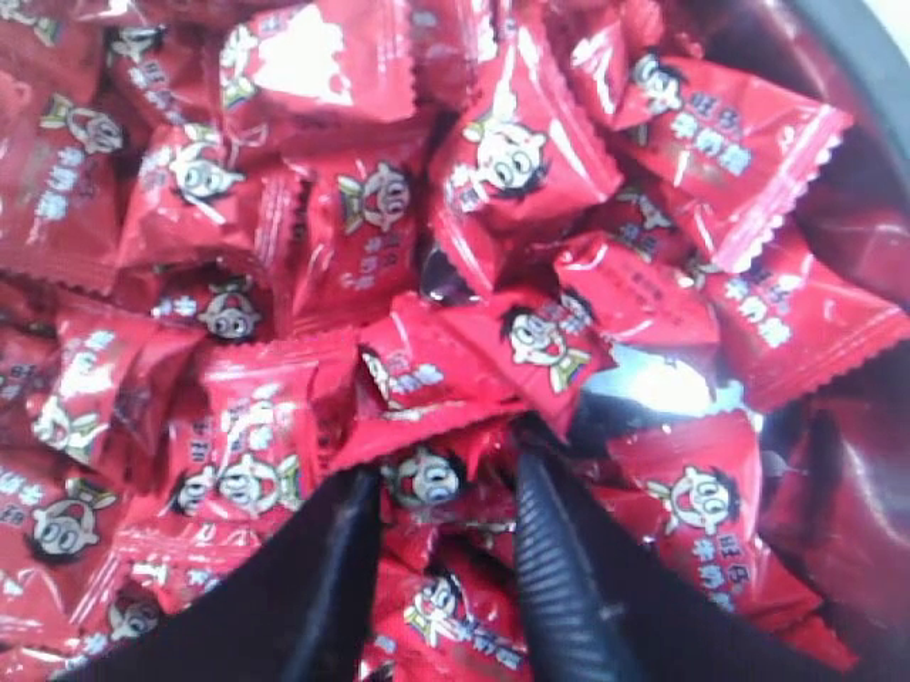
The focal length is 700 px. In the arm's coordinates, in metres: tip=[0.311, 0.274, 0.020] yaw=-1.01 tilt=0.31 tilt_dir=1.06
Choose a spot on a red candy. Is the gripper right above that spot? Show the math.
Red candy: pixel (798, 326)
Going straight down, the gripper lands at: (449, 497)
Gap right in the image ≈ 0.059 m
Gap up in the image ≈ 0.030 m
Image right, in the arm's axes = (cos(yaw), sin(yaw)) = (cos(-1.01), sin(-1.01)) = (0.532, -0.847)
Image up, in the arm's axes = (-sin(yaw), cos(yaw)) = (0.847, 0.532)
Move = gap right · image right + gap up · image up = 0.059 · (0.532, -0.847) + 0.030 · (0.847, 0.532) = (0.057, -0.034) m
Goal = tip + move = (0.311, 0.274) + (0.057, -0.034) = (0.368, 0.240) m
Distance to move = √(0.057² + (-0.034)²) = 0.066 m
Lined up (within 0.02 m)? 0.066 ≥ 0.02, so no
